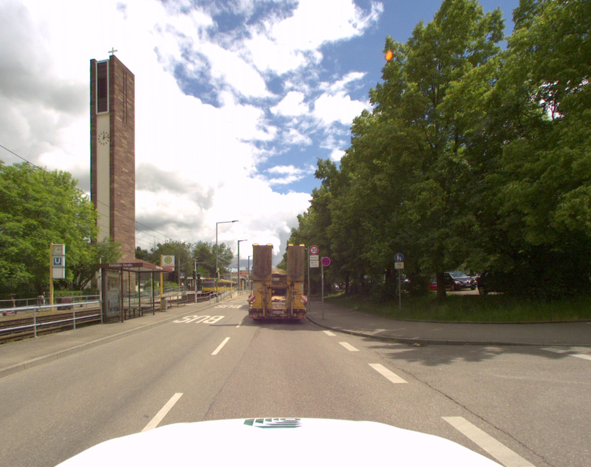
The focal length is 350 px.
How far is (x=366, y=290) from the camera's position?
32.8 metres

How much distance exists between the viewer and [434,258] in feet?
45.9

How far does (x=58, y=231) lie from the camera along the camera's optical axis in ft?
85.7

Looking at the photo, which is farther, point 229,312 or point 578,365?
point 229,312

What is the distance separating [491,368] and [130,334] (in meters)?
10.0

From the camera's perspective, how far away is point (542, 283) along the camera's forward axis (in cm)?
1421

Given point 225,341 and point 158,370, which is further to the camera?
point 225,341

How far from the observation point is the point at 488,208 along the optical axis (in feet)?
47.4

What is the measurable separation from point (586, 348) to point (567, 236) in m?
7.18

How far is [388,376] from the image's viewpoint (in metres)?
5.93

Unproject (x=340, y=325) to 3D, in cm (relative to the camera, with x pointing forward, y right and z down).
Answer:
(1366, 175, 365)

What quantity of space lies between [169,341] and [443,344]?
7503mm

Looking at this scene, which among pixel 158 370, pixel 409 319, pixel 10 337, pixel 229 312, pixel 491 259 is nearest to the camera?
pixel 158 370

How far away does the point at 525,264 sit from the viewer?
1401cm

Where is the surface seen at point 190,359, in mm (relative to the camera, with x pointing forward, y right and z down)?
(7176, -2310, 2704)

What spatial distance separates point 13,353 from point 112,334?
133 inches

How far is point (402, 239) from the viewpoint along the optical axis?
50.2 feet

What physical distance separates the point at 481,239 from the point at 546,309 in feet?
10.4

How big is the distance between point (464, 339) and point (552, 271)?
7865 millimetres

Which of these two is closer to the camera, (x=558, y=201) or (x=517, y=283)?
(x=558, y=201)

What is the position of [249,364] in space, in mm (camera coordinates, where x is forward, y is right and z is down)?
(6726, -942, 2620)

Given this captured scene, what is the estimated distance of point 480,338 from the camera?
29.9 feet

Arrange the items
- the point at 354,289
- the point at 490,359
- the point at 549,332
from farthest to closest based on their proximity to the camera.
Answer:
the point at 354,289 > the point at 549,332 > the point at 490,359
